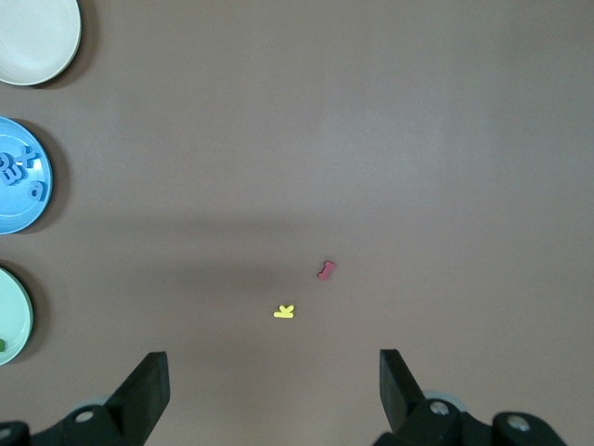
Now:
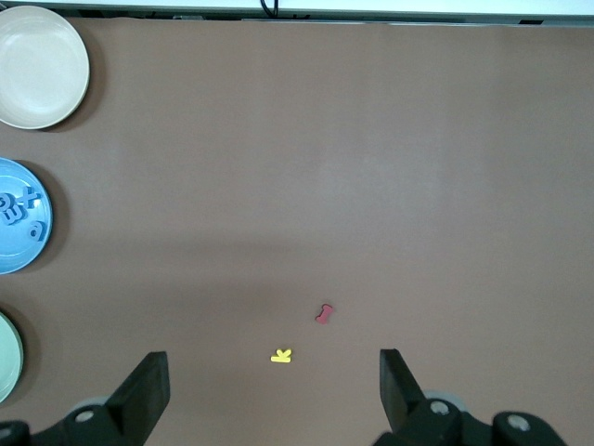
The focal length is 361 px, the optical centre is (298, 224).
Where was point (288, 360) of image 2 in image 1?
[290, 315]
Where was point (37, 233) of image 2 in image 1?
[38, 193]
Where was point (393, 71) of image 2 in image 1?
[397, 19]
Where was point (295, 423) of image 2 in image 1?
[298, 376]
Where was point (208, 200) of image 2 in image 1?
[208, 157]
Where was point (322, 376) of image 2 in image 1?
[324, 331]
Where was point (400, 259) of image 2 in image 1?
[402, 216]
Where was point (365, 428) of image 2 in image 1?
[366, 380]
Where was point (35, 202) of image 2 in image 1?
[34, 161]
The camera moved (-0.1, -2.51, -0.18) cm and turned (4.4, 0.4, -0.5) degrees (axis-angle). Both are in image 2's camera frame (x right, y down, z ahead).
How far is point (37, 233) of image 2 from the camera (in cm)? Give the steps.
Same point in image 1: (38, 193)
Lens distortion: small
With the camera's turn undone = (38, 193) rotated by (-4.4, -0.4, 0.5) degrees = (35, 218)
Shift in y = 218 − 233 = -15 px
Pixels from centre = 218 − 224 = -6 px
Depth = (focal length × move down − pixels from centre × move ahead) ÷ shift = (361 × (-2.51) − (-6) × (-0.18)) ÷ (-15) = (-906.11 − 1.08) ÷ (-15) = -907.19 ÷ (-15) = 60.5 cm
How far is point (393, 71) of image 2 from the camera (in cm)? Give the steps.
Same point in image 1: (397, 19)
Lens distortion: small
With the camera's turn undone = (397, 19) rotated by (-4.4, -0.4, 0.5) degrees = (392, 55)
Shift in y = 55 − 71 = -16 px
Pixels from centre = 55 − 224 = -169 px
Depth = (focal length × move down − pixels from centre × move ahead) ÷ shift = (361 × (-2.51) − (-169) × (-0.18)) ÷ (-16) = (-906.11 − 30.42) ÷ (-16) = -936.53 ÷ (-16) = 58.5 cm
